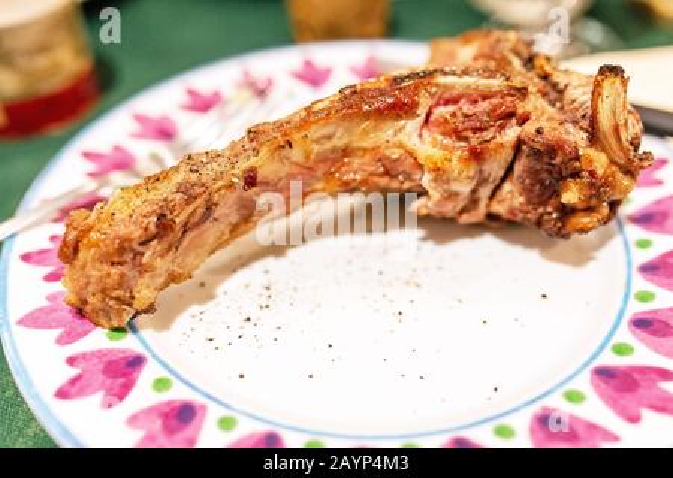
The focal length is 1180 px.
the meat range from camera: 389 mm
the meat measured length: 190 mm
